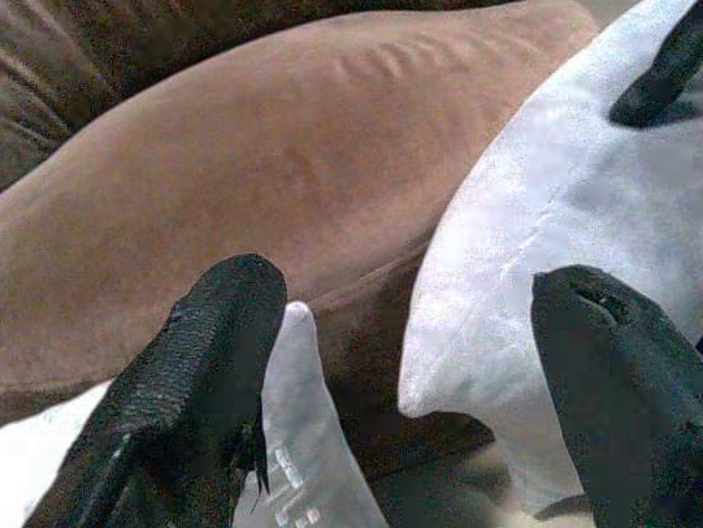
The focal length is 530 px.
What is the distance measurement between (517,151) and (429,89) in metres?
0.164

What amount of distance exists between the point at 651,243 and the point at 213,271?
0.671 feet

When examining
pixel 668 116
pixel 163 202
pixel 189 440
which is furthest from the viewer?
pixel 163 202

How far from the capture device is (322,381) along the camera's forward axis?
1.004ft

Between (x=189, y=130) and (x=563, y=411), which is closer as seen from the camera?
(x=563, y=411)

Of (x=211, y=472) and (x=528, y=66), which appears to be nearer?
(x=211, y=472)

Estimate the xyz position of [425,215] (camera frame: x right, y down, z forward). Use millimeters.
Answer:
(45, -30, 321)

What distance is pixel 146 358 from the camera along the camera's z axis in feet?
0.225

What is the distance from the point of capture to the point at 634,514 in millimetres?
69

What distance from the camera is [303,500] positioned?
11.41 inches

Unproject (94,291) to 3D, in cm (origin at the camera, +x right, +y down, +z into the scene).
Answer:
(-17.2, 1.9, 35.8)

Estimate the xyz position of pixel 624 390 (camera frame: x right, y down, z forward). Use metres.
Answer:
(0.036, 0.017, 0.070)

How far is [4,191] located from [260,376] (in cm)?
59.6

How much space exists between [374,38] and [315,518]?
41.3 centimetres

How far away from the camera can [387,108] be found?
0.392 m

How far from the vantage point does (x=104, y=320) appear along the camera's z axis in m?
0.347

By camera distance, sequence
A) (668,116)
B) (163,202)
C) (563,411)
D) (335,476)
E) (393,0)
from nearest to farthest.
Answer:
1. (563,411)
2. (668,116)
3. (335,476)
4. (163,202)
5. (393,0)

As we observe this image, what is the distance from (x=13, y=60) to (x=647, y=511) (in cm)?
73.7

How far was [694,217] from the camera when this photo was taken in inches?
8.85

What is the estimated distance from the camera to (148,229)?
0.376m

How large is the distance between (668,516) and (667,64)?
0.217 meters

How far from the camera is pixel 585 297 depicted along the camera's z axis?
0.084 meters

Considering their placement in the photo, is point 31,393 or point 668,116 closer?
point 668,116
